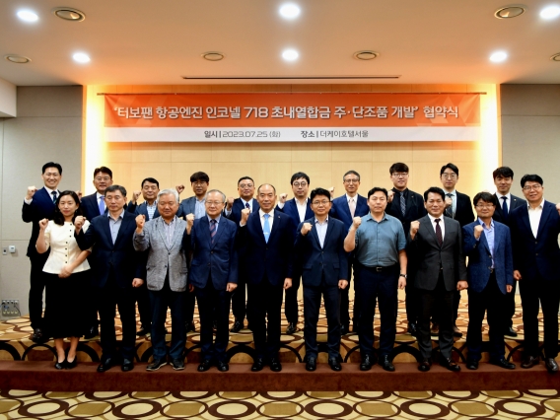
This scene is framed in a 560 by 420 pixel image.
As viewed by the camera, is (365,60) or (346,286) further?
(365,60)

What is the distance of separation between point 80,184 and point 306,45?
3.76 m

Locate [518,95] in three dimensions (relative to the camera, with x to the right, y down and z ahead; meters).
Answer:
(3.49, -1.69, 6.07)

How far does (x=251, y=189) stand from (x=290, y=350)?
1567 millimetres

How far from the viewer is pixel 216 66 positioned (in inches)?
218

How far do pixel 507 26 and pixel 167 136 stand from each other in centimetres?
458

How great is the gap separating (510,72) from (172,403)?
5695 millimetres

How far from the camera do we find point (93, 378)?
142 inches

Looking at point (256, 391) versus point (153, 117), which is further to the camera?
point (153, 117)

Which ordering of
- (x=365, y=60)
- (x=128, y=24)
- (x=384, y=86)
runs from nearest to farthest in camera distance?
(x=128, y=24) → (x=365, y=60) → (x=384, y=86)

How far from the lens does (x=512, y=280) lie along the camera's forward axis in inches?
138

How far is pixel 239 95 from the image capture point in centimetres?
625

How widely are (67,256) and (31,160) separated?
3.38 m

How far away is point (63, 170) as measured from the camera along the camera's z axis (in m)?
6.11

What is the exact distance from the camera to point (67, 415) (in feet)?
10.5

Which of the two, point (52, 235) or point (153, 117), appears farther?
point (153, 117)

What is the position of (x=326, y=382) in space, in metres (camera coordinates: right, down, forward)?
(0.40, 1.46, 3.55)

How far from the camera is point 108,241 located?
354 cm

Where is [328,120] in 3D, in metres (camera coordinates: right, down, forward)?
(0.73, -1.32, 6.22)

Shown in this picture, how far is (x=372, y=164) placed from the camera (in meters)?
6.37

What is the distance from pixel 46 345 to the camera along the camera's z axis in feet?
13.1

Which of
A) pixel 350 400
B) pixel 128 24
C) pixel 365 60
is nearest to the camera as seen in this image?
pixel 350 400

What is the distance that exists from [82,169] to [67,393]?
3.51 m
